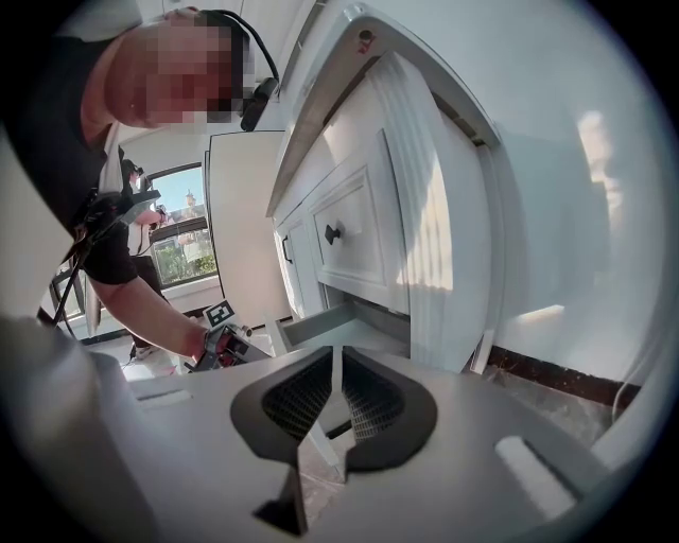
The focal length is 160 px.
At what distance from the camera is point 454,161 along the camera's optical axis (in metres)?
0.118

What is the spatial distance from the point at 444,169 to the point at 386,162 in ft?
0.211

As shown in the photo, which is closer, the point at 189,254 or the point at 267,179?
the point at 267,179

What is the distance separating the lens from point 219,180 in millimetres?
1074

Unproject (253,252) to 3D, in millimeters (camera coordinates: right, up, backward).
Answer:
(-631, 115, -1149)

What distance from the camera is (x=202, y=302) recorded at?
1.478 metres

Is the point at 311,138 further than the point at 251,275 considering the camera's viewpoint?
No

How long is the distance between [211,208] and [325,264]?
4.114ft

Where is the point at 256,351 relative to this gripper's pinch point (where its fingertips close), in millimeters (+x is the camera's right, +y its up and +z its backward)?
(-129, -90, -134)

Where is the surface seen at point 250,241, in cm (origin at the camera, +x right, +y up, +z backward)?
(-65.4, 20.7, -115.1)

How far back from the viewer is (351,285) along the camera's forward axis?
288 mm

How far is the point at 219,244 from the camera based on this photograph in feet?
3.449

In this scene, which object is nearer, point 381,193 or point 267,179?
point 381,193

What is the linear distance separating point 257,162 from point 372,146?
152.5 cm

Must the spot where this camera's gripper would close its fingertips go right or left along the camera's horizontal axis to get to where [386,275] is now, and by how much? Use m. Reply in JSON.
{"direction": "right", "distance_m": 0.073}

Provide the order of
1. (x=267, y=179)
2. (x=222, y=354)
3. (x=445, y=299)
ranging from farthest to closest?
(x=267, y=179)
(x=222, y=354)
(x=445, y=299)

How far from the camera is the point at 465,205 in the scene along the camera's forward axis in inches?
5.01

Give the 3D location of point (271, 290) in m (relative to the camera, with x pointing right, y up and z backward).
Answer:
(-0.494, -0.170, -1.178)

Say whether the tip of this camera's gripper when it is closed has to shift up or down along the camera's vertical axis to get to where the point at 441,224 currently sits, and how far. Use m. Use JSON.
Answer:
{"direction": "up", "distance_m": 0.091}

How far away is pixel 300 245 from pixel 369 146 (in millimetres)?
387

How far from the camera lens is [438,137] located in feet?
0.347

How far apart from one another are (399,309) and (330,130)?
11.72 inches

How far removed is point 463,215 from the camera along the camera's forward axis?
126 mm

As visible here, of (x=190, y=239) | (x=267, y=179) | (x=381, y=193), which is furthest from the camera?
(x=190, y=239)

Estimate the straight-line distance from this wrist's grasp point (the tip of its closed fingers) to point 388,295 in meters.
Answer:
0.128

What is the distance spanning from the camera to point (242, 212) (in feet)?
3.742

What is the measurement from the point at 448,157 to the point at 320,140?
0.782ft
